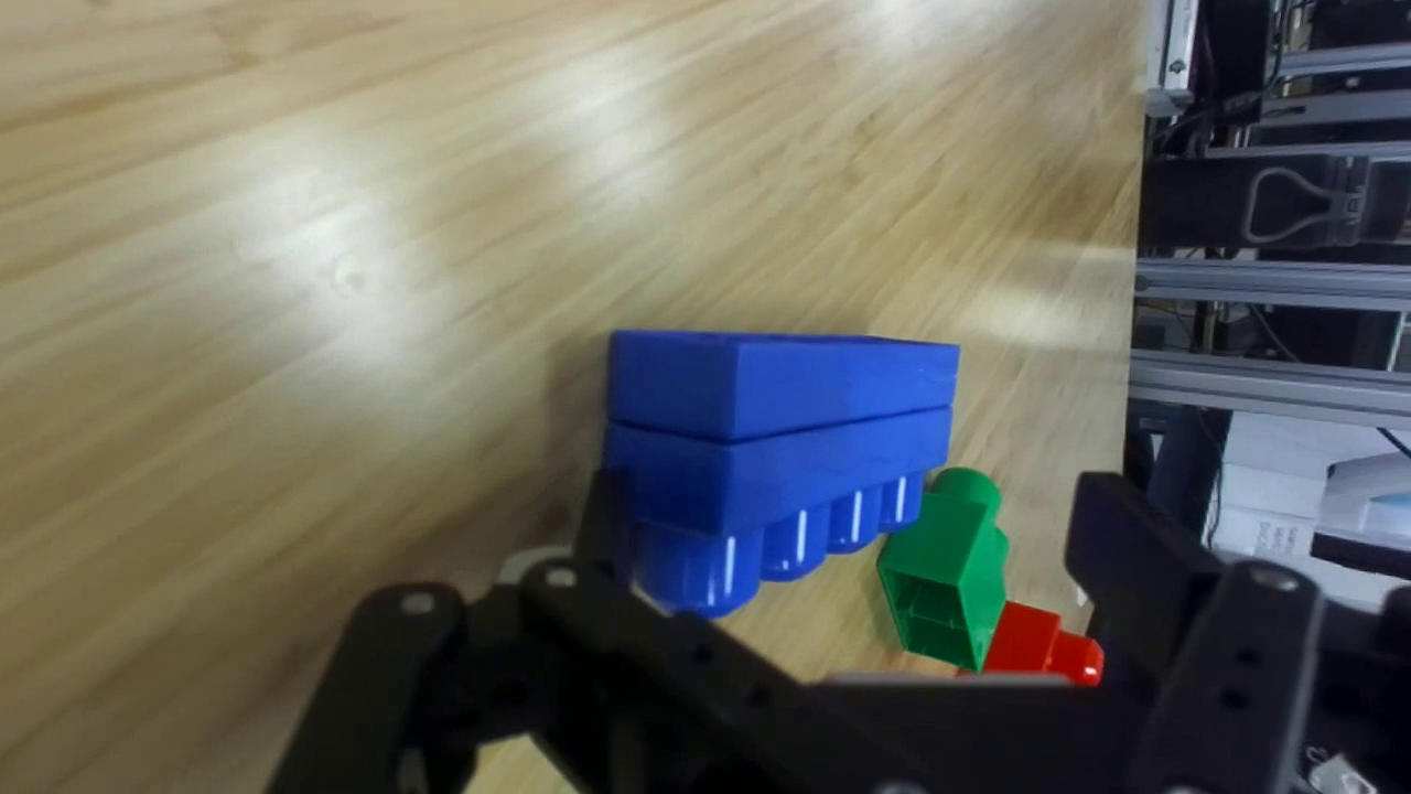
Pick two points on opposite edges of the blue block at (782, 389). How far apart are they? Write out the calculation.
Real span ≈ 2.1 cm
Endpoints: (781, 432), (784, 335)
Span in pixels = √((784 - 781)² + (432 - 335)²) = 97 px
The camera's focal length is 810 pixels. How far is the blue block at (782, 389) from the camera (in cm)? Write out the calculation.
Distance from the camera = focal length × real span / span in pixels = 810 × 2.1 / 97 = 17.5 cm
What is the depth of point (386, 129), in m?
0.123
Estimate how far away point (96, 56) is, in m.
0.093
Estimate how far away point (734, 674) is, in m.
0.088
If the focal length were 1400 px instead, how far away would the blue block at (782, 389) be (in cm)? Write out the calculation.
Distance from the camera = focal length × real span / span in pixels = 1400 × 2.1 / 97 = 30.3 cm
